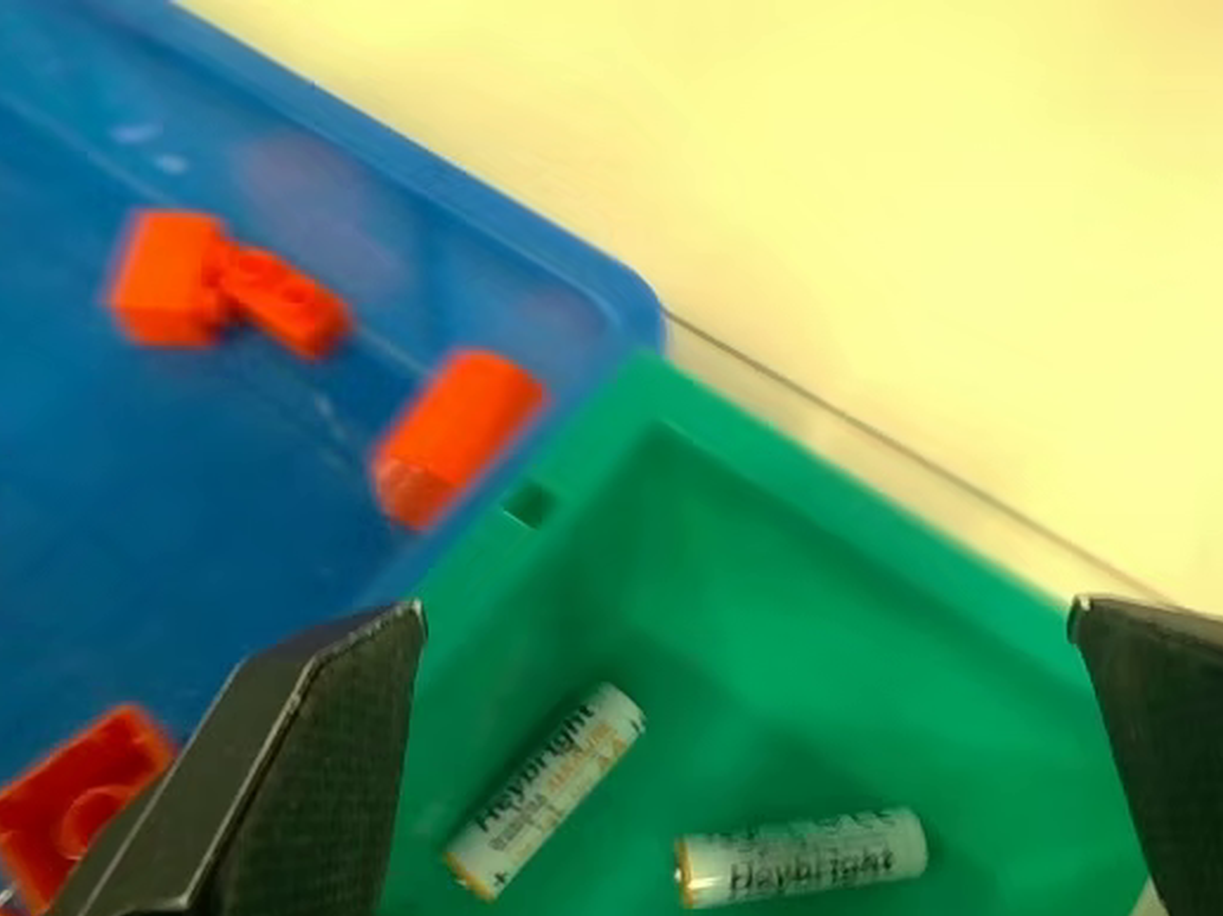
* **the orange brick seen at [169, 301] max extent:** 3.7 cm.
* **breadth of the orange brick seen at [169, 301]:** 2.6 cm.
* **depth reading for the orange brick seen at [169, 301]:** 23.4 cm.
